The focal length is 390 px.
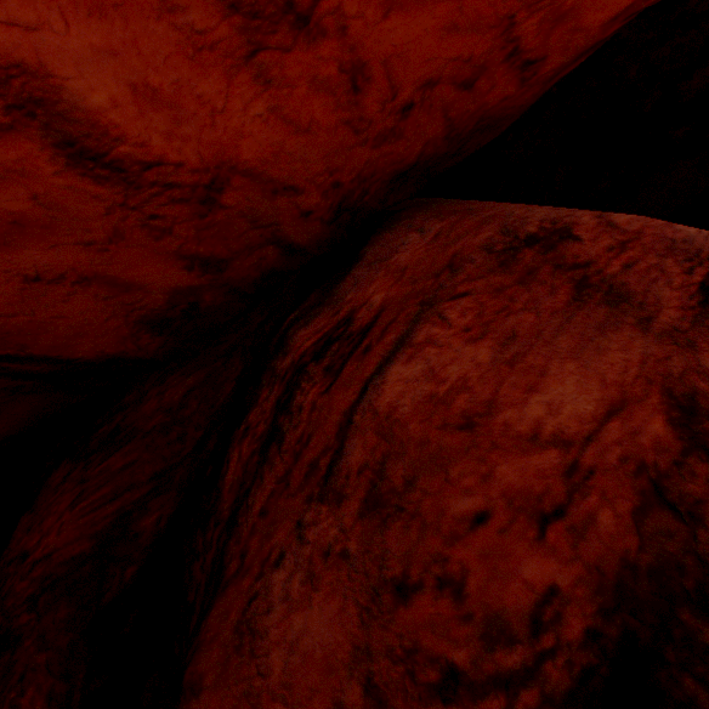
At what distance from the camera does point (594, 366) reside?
1.82 metres

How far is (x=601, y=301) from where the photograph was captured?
2080 millimetres

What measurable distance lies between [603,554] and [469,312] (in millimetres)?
1325

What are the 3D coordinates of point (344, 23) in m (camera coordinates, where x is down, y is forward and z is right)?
(-1.78, 2.06, -0.05)

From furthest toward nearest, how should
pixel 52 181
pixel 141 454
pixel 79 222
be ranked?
pixel 141 454
pixel 79 222
pixel 52 181

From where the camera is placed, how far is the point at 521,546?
1450mm

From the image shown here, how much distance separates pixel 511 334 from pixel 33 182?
2.72 meters

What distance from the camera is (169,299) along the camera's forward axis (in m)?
3.14

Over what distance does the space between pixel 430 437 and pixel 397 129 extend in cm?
225

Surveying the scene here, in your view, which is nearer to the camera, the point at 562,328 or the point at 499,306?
the point at 562,328

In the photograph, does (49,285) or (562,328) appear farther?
(49,285)

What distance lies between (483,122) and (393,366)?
2.43 metres

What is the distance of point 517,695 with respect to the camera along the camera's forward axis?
1303 millimetres

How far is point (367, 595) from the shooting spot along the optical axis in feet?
5.09

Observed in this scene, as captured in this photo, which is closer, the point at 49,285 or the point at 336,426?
the point at 336,426

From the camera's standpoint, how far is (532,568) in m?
1.41

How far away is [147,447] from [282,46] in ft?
9.34

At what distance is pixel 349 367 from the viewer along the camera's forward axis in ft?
7.44

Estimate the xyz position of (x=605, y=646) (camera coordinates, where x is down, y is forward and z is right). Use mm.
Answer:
(1023, 1354, 882)

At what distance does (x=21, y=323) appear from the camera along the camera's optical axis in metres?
2.86

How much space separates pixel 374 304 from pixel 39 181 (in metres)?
2.02

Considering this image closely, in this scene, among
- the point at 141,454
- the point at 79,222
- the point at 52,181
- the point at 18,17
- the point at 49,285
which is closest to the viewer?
the point at 18,17

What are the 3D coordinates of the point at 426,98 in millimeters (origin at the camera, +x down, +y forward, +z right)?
(-1789, 2667, 510)
